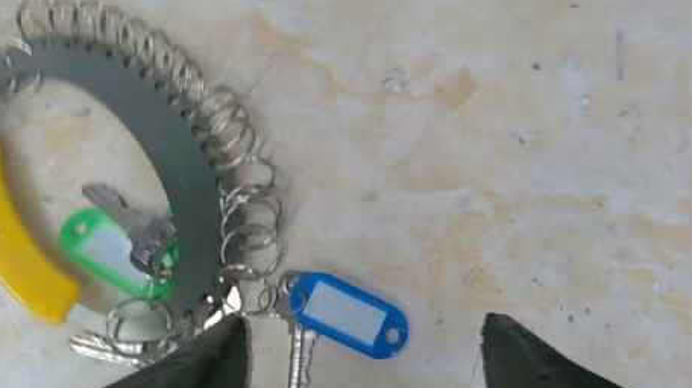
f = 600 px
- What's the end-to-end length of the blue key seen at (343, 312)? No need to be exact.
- 5 cm.
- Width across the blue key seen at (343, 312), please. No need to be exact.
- 2 cm.
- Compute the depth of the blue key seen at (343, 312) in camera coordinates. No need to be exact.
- 23 cm.
